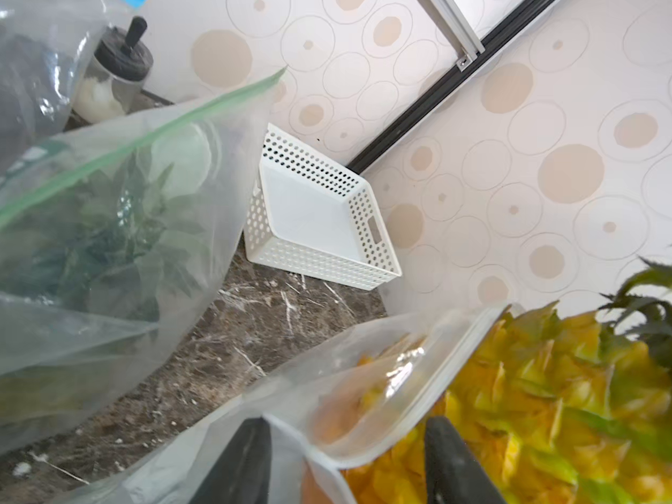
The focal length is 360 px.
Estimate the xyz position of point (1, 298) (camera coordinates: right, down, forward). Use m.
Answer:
(-0.112, 0.014, 0.124)

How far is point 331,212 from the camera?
2.704 feet

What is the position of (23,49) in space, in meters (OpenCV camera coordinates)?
(-0.156, -0.095, 0.178)

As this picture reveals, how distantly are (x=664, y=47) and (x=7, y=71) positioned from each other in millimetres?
854

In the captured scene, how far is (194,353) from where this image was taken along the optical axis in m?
0.435

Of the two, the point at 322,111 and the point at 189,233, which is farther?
the point at 322,111

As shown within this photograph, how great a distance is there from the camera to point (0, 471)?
0.281 m

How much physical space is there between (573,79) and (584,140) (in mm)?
120

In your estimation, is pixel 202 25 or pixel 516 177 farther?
pixel 516 177

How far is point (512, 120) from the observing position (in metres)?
0.729

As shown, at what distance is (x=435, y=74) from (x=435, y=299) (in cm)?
48.2

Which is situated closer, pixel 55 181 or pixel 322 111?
pixel 55 181

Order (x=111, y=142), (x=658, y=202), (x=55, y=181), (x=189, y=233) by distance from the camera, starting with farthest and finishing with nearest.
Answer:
(x=658, y=202) > (x=189, y=233) > (x=111, y=142) > (x=55, y=181)

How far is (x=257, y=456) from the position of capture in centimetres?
8.6

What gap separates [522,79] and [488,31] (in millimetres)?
126

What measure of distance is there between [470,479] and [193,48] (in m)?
0.695

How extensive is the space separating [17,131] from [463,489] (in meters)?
0.256

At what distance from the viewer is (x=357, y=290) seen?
0.755 metres

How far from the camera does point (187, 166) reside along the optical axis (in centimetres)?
19.4

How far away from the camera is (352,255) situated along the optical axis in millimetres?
795

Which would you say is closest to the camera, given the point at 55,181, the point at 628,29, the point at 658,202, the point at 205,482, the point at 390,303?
the point at 205,482

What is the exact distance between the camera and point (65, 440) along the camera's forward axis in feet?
1.038

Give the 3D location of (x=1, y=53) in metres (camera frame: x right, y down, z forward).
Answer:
(-0.161, -0.090, 0.173)
